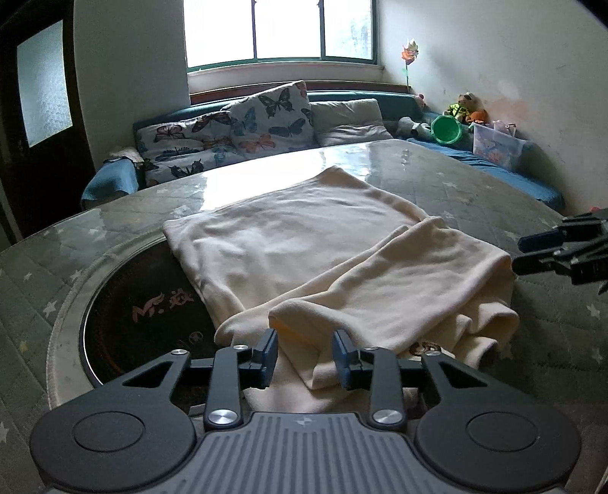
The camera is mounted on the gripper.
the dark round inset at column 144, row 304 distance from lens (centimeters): 24
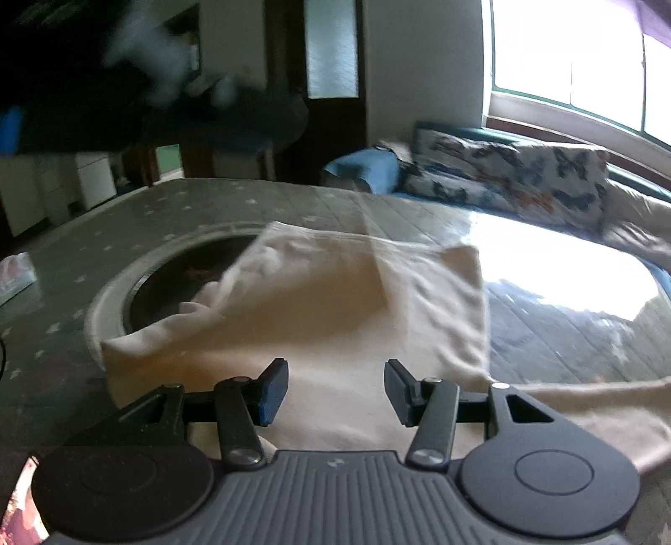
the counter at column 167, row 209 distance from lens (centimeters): 57
